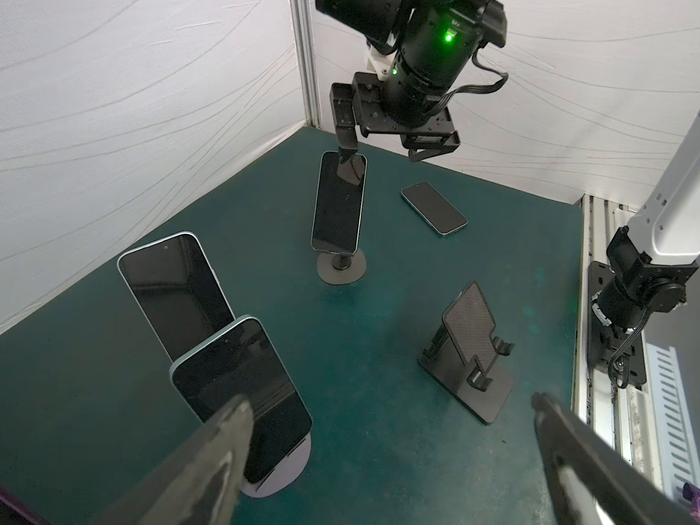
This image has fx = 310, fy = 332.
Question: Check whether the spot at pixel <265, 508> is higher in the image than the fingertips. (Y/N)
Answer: N

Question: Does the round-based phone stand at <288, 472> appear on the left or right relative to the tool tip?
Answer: Left

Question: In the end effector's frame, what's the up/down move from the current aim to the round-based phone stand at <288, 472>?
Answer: Down by 26.8 centimetres

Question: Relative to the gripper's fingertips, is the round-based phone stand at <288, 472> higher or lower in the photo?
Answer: Lower

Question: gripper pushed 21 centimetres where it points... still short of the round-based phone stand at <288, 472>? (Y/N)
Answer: N

